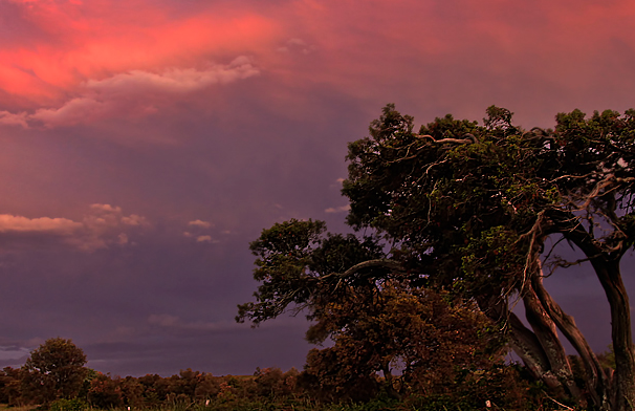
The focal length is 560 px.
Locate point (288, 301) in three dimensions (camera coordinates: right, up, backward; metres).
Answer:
(-1.12, -3.51, -20.78)

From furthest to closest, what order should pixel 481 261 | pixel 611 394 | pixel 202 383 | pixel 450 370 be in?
pixel 202 383, pixel 450 370, pixel 611 394, pixel 481 261

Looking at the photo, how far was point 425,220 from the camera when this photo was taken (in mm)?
18974

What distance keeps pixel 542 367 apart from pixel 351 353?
892 centimetres

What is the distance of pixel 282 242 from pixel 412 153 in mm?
5765

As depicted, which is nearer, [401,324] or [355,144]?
[355,144]

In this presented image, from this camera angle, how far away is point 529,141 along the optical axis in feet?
63.6

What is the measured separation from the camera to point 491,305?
18.5 m

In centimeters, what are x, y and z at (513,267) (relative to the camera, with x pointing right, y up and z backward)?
(527, -169, -1640)

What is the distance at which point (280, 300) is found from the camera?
20684 mm

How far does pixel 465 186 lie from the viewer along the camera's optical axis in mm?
17326

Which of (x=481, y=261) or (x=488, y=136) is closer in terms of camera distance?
(x=481, y=261)

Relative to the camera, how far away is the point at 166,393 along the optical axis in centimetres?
5159

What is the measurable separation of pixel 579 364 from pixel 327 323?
10867mm

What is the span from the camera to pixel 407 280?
21496mm

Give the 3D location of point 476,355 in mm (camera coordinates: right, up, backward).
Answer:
(5480, -5295, -21134)

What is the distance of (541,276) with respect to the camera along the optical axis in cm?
1929

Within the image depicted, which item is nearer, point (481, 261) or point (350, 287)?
point (481, 261)

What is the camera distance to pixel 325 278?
20746 millimetres

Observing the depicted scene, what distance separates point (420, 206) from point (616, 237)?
562cm

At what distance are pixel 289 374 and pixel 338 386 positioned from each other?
2073 centimetres

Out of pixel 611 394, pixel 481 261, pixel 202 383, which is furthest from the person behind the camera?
pixel 202 383

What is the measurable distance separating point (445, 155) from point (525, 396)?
344 inches
